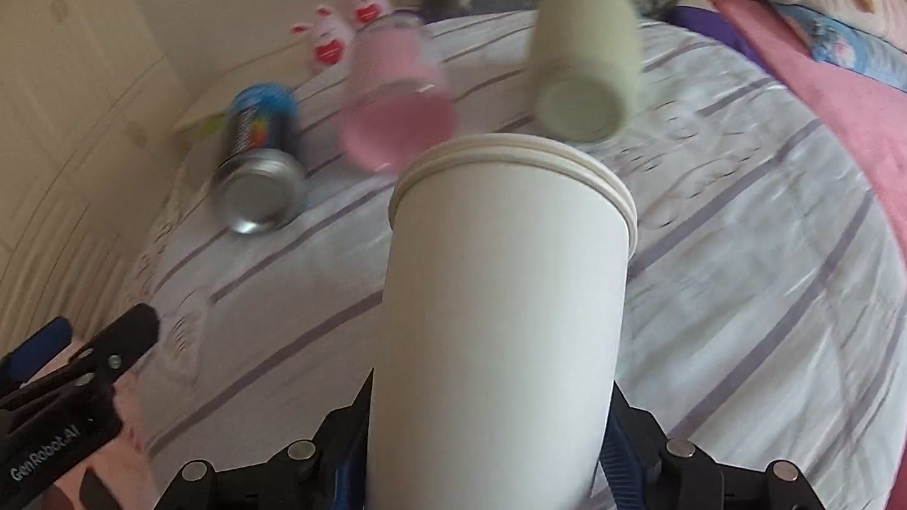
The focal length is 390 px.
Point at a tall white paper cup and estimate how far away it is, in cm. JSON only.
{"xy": [514, 241], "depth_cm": 8.2}
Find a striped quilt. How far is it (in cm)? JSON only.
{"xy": [768, 340], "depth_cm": 13.6}
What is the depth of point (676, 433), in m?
0.126
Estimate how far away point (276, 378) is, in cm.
16.7
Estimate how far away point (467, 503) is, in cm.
6.8
